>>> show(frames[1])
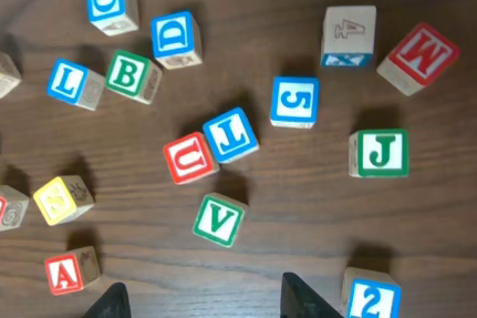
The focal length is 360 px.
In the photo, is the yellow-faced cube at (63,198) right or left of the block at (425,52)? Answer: Left.
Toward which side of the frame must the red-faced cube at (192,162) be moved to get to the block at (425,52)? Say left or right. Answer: Right.
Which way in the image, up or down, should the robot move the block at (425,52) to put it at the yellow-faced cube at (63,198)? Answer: Down.
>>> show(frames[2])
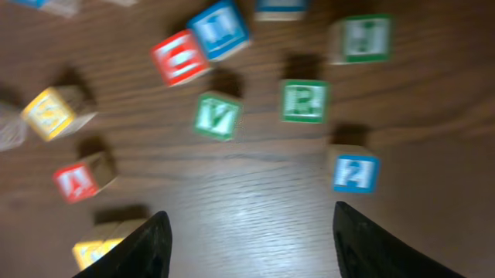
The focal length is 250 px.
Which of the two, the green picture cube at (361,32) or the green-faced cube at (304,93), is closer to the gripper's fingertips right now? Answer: The green-faced cube.
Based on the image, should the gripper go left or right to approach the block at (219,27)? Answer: Left.
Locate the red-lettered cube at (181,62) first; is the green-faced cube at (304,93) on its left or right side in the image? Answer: Right.
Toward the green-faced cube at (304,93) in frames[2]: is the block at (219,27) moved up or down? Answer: Down.
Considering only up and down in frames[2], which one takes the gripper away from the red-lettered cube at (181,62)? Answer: Down.
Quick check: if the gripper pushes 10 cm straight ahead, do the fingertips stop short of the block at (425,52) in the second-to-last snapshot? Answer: Yep.
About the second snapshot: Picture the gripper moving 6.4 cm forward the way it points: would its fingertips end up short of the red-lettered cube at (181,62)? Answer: Yep.
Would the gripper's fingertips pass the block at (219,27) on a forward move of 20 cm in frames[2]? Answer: Yep.
